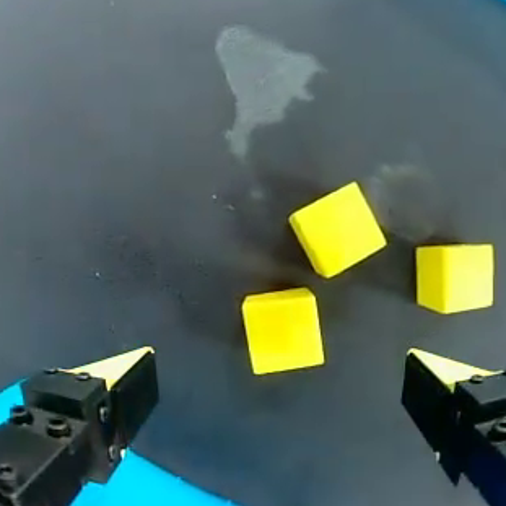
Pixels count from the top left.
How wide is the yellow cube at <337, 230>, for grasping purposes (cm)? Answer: Just about 3.1 cm.
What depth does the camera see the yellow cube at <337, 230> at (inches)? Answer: That's 5.4 in.
